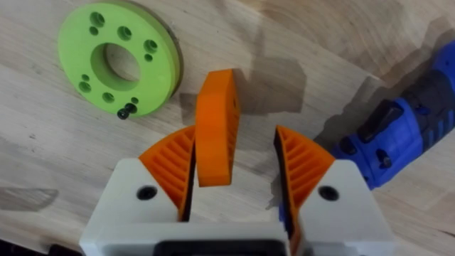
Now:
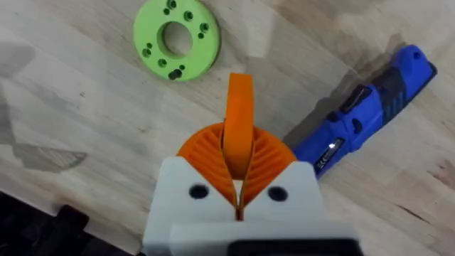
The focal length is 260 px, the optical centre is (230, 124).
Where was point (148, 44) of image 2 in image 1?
[83, 76]
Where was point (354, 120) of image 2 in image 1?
[379, 152]
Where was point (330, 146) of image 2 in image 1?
hidden
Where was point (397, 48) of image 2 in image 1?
[441, 40]
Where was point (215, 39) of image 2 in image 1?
[169, 59]
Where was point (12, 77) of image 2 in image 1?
out of view
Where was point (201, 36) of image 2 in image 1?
[149, 58]
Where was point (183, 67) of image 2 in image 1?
[136, 99]
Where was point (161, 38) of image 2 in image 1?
[103, 64]
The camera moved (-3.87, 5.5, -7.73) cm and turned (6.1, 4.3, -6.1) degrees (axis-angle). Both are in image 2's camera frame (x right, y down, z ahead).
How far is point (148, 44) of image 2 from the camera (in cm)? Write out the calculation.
Match in image 1: (83, 76)
Lens distortion: small
Without the rotation = (83, 76) rotated by (-6.1, -4.3, 6.1) degrees = (64, 86)
Shift in x = 64 - 148 = -84 px
Pixels from centre = 64 - 230 = -166 px
Depth = (focal length × move right - pixels from centre × move ahead) / shift = (260 × (-3.87) - (-166) × (-7.73)) / (-84) = (-1006.2 - 1283.18) / (-84) = -2289.38 / (-84) = 27.3 cm
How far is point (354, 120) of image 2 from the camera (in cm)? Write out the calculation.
Match in image 1: (379, 152)
Lens distortion: small
Without the rotation = (379, 152) rotated by (-6.1, -4.3, 6.1) degrees = (352, 193)
Shift in y = 193 - 120 = 73 px
Pixels from centre = 193 - 124 = 69 px
Depth = (focal length × move down - pixels from centre × move ahead) / shift = (260 × 5.5 - 69 × (-7.73)) / 73 = (1430 - (-533.37)) / 73 = 1963.37 / 73 = 26.9 cm
